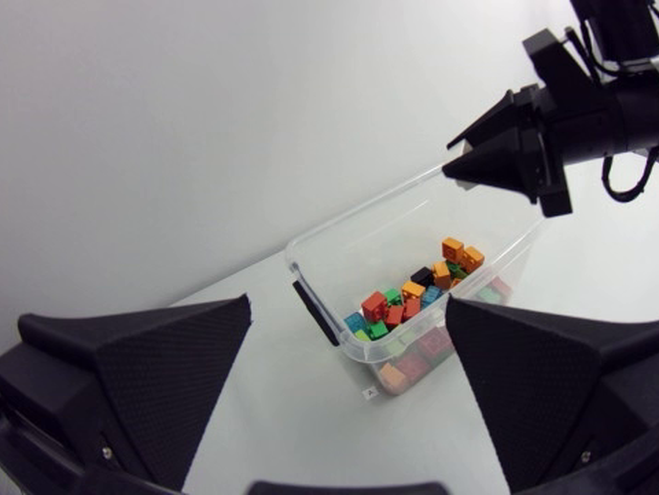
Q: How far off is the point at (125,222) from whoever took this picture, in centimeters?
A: 50.6
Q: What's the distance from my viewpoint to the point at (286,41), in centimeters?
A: 46.1
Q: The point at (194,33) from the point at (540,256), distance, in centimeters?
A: 70.5
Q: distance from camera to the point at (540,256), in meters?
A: 0.455
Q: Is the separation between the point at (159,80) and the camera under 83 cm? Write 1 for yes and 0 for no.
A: 1
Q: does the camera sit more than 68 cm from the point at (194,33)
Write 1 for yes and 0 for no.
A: 0
